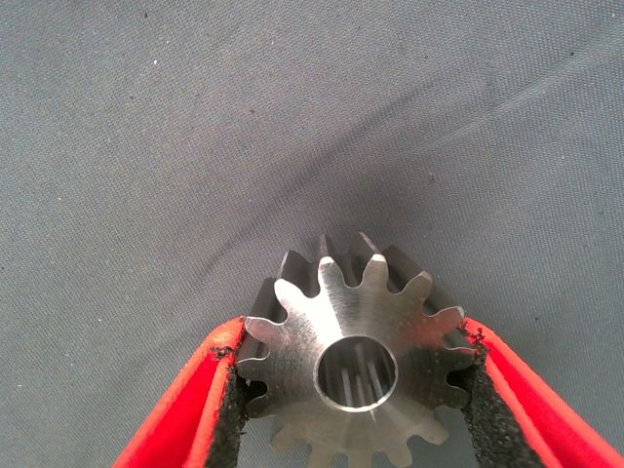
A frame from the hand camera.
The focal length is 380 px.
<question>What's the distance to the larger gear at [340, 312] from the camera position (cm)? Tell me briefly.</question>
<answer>I'd estimate 7.3 cm.</answer>
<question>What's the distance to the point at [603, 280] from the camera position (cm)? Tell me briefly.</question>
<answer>I'd estimate 13.7 cm.</answer>
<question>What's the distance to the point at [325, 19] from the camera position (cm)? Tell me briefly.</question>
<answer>I'd estimate 11.2 cm.</answer>
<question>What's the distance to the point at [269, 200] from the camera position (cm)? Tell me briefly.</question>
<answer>I'd estimate 12.4 cm.</answer>
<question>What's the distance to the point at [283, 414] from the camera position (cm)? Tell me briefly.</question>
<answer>I'd estimate 7.6 cm.</answer>
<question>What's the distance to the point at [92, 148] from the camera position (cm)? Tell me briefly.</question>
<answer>I'd estimate 11.7 cm.</answer>
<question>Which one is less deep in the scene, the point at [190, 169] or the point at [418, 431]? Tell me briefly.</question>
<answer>The point at [418, 431] is the nearer one.</answer>
